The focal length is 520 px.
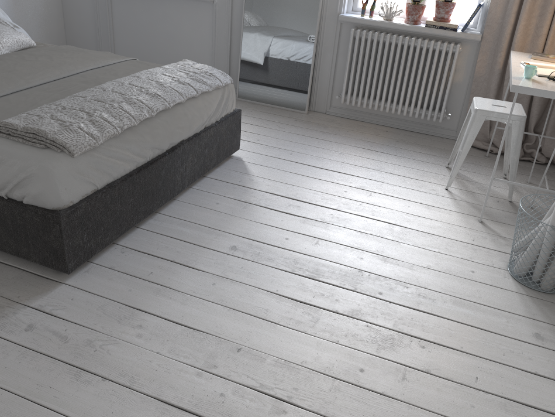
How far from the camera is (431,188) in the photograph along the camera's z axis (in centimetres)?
331

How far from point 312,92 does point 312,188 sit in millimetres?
1582

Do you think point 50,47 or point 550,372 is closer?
point 550,372

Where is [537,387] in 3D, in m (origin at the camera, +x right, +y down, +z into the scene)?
(0.94, 0.65, 1.85)

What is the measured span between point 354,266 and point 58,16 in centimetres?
421

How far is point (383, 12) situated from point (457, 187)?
1.56 meters

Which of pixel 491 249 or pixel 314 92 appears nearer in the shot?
pixel 491 249

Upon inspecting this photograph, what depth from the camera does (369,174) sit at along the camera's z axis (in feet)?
11.2

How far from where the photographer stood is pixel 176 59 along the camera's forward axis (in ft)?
16.0

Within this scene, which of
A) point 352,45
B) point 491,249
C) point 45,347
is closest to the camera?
point 45,347

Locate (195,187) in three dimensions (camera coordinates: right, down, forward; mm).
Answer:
(-480, -125, 3054)

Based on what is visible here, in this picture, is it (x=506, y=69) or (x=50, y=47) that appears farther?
(x=506, y=69)

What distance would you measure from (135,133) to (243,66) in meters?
2.35

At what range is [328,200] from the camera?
3.04m

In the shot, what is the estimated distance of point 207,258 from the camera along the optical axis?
241 centimetres

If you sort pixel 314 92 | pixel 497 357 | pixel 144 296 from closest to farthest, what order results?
pixel 497 357, pixel 144 296, pixel 314 92

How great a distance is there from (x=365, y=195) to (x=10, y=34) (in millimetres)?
2433

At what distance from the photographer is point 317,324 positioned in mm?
2071

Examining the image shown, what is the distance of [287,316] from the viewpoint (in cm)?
210

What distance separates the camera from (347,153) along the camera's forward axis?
372cm

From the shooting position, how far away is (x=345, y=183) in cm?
327

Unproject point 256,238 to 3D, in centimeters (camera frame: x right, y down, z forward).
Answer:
(-11, 15, 261)

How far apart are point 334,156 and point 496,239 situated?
4.22 ft
